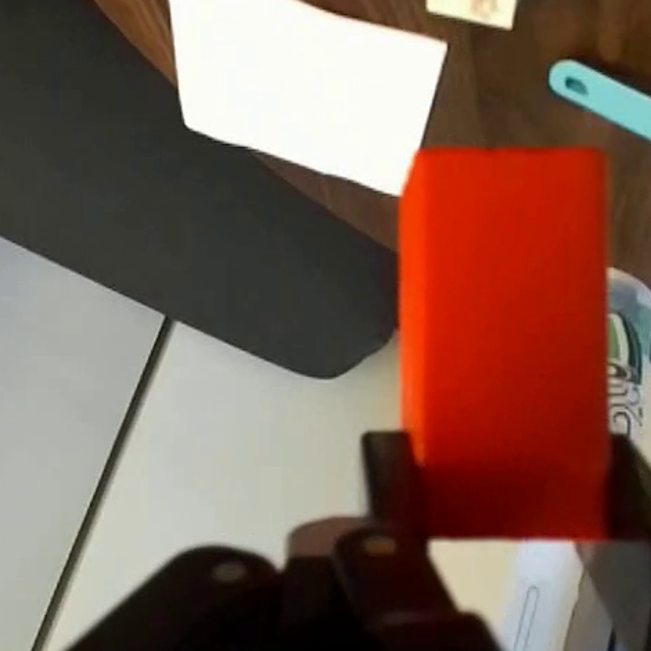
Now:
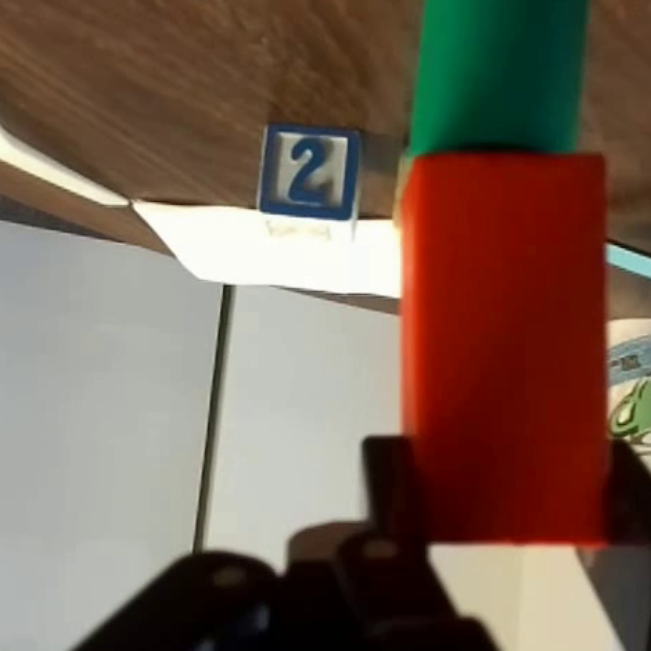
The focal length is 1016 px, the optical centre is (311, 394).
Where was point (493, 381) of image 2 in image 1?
moved
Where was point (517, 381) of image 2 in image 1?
moved
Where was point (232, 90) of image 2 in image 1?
out of view
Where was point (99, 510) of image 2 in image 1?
out of view
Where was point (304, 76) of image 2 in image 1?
out of view
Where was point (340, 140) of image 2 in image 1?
out of view
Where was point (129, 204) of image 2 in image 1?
out of view
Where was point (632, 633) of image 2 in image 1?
on the gripper
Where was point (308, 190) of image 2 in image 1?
out of view
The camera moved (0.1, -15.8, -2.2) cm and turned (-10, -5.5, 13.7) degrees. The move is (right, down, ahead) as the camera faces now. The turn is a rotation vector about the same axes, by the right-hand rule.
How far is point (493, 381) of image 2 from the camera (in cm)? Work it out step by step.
Same point in image 1: it moved, so can't triangulate
Estimated depth ≈ 15.3 cm
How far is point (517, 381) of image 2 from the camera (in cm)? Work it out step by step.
Same point in image 1: it moved, so can't triangulate
Estimated depth ≈ 15.3 cm
